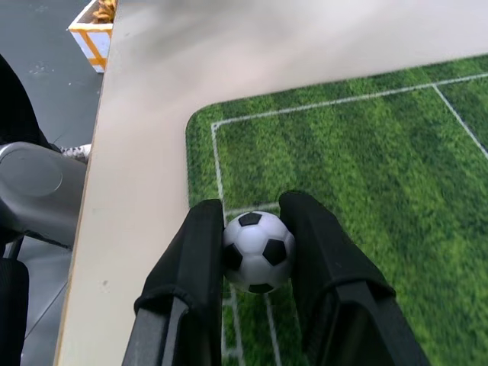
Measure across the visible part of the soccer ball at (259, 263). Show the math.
Actual span ≈ 2.2 cm
Edges: (259, 211), (259, 293)
Span in the image = 293 - 211 = 82 px
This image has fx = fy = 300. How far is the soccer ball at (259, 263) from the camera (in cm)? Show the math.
Depth = focal length × actual span / span in the image = 300 × 2.2 / 82 = 8.0 cm
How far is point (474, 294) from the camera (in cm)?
9.7
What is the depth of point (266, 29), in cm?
20.0
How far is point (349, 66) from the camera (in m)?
0.17
